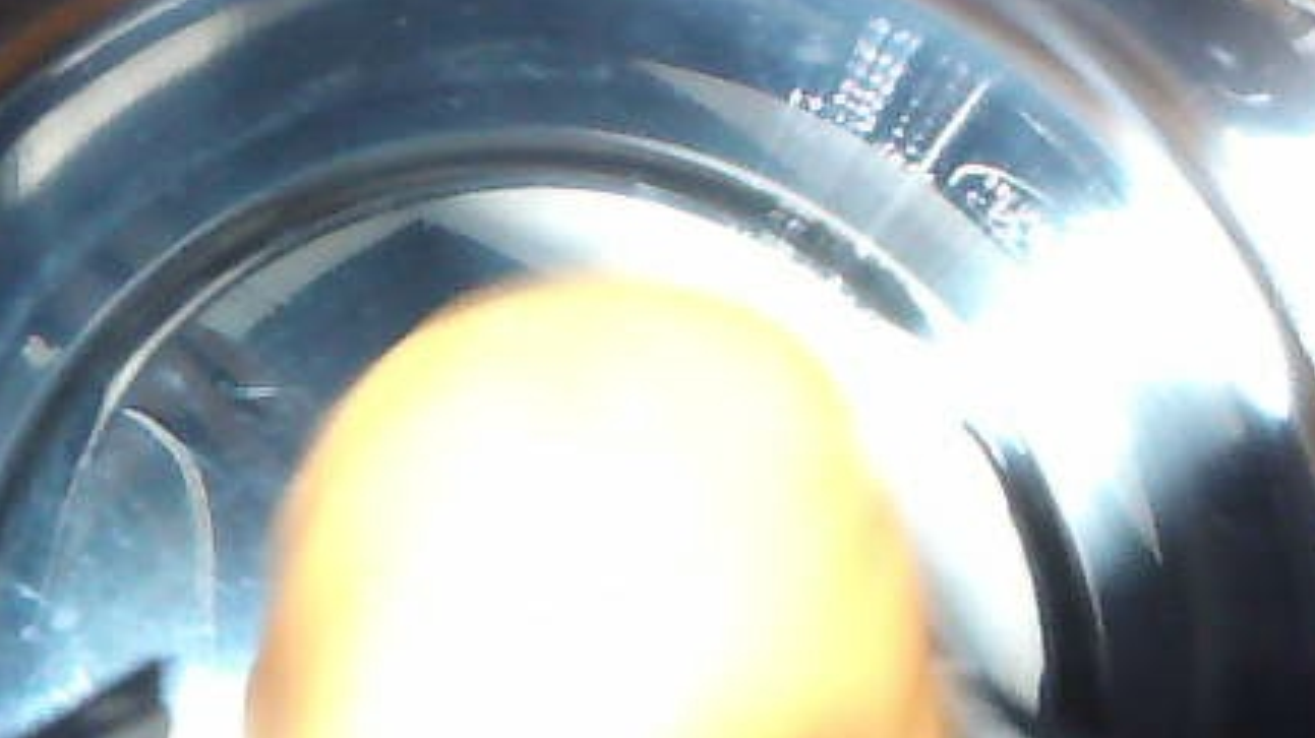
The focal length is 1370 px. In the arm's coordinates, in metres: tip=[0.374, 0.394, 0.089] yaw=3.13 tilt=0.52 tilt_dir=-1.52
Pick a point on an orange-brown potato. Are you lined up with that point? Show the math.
Orange-brown potato: at (590, 675)
Where the gripper would land: (550, 691)
Error right in the picture ≈ 0.004 m
Error up in the picture ≈ 0.002 m
Picture right, in the arm's axes = (cos(yaw), sin(yaw)) = (cos(3.13), sin(3.13)) = (-1.000, 0.012)
Picture up, in the arm's axes = (-sin(yaw), cos(yaw)) = (-0.012, -1.000)
Move = error right × picture right + error up × picture up = 0.004 × (-1.000, 0.012) + 0.002 × (-0.012, -1.000) = (-0.004, -0.002) m
Goal = tip + move = (0.374, 0.394) + (-0.004, -0.002) = (0.370, 0.392) m
Distance to move = √((-0.004)² + (-0.002)²) = 0.004 m
Lined up (within 0.02 m)? 0.004 < 0.02, so yes
